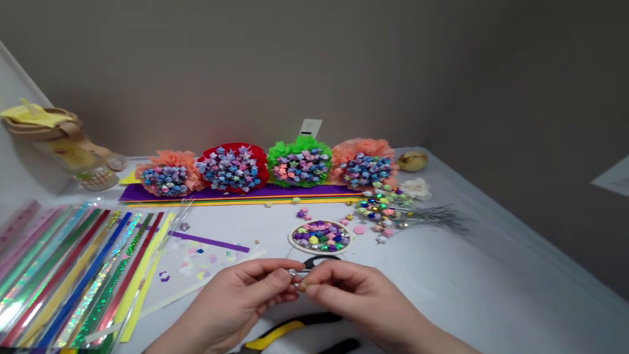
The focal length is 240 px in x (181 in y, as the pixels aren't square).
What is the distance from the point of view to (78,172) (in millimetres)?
351

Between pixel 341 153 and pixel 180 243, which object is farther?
pixel 341 153

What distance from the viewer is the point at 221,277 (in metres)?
0.204

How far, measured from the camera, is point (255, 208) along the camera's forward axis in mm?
398

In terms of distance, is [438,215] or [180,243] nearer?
[180,243]

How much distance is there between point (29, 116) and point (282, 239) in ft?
1.448

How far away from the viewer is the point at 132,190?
380 millimetres

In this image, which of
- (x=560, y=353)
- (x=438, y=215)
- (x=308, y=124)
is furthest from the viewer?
(x=308, y=124)

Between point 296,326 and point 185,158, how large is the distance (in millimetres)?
355

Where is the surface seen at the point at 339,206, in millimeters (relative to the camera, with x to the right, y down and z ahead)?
(40, 70, 435)

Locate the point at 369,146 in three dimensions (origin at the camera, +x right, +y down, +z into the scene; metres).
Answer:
(0.085, -0.064, 0.446)

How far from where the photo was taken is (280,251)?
0.330 meters

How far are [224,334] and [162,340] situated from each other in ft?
0.169

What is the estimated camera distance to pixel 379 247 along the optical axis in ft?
1.210

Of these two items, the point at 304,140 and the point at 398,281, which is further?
the point at 304,140

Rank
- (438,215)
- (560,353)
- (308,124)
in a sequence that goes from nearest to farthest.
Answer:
(560,353) → (438,215) → (308,124)

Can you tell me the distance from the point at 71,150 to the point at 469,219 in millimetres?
663

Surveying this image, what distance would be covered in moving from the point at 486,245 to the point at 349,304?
1.038 feet

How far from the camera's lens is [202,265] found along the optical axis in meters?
0.290

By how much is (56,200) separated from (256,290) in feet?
1.499

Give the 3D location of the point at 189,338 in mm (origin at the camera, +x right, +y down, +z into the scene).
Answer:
(-97, 171, 152)

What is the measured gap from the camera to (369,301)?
18.9 cm

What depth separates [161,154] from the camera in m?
0.365
